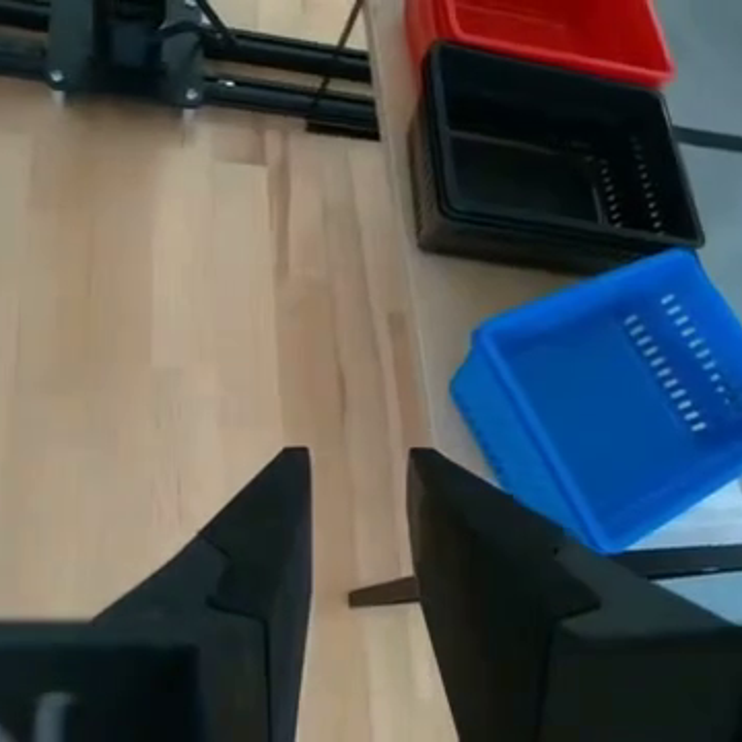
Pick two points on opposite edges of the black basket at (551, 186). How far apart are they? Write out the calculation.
True size ≈ 12.2 cm
Edge pixels: (544, 265), (574, 73)
Size in the image = √((574 − 544)² + (265 − 73)²) = 194 px
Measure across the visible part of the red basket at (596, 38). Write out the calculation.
True size ≈ 16.7 cm
Edge pixels: (411, 44), (664, 44)
Size in the image = 664 − 411 = 253 px
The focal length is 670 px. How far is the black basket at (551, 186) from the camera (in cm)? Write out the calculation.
Depth = focal length × true size / size in the image = 670 × 12.2 / 194 = 42.1 cm
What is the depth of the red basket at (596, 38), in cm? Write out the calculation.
Depth = focal length × true size / size in the image = 670 × 16.7 / 253 = 44.2 cm
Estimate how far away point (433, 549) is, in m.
0.09
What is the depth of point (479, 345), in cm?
32.3
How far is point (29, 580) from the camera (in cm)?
41.3
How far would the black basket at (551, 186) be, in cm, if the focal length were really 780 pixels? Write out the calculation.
Depth = focal length × true size / size in the image = 780 × 12.2 / 194 = 49.1 cm
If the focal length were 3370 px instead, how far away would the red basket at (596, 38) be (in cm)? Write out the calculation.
Depth = focal length × true size / size in the image = 3370 × 16.7 / 253 = 222.4 cm
